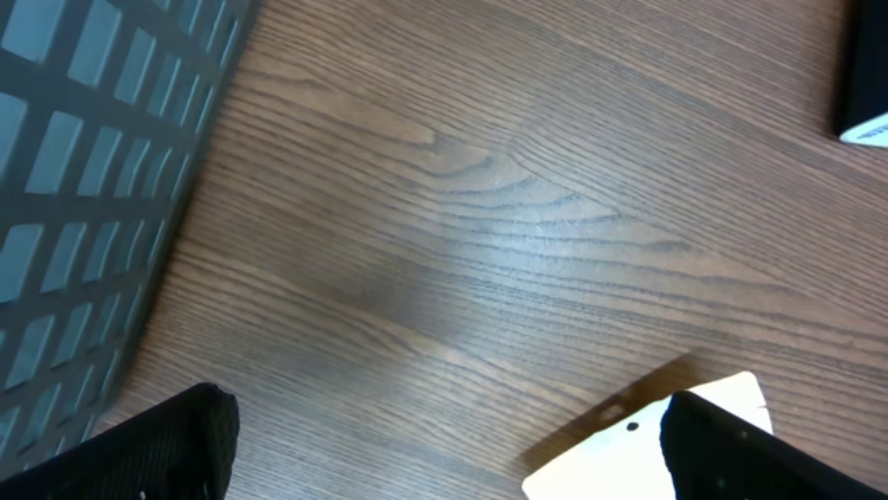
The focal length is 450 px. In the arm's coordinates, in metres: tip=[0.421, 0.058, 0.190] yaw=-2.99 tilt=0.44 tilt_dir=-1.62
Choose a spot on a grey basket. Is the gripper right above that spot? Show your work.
Grey basket: pixel (118, 64)
Going straight down, the gripper lands at: (416, 295)
Gap right in the picture: about -0.104 m
Gap up in the picture: about 0.094 m
Picture right, in the arm's axes = (cos(yaw), sin(yaw)) = (cos(-2.99), sin(-2.99)) = (-0.989, -0.151)
Picture up, in the arm's axes = (-sin(yaw), cos(yaw)) = (0.151, -0.989)
Move = gap right * picture right + gap up * picture up = -0.104 * (-0.989, -0.151) + 0.094 * (0.151, -0.989) = (0.117, -0.077) m
Goal = tip + move = (0.421, 0.058) + (0.117, -0.077) = (0.538, -0.019) m
Distance to move = sqrt(0.117^2 + (-0.077)^2) = 0.140 m
Lined up (within 0.02 m)? 0.140 >= 0.02, so no
